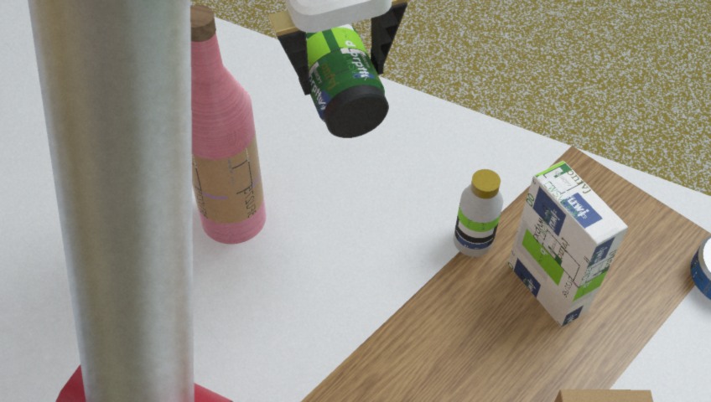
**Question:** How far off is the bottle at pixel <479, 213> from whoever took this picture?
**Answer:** 867 millimetres

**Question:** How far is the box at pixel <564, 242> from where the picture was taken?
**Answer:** 797 millimetres

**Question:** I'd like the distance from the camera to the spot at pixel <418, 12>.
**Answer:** 2607 millimetres

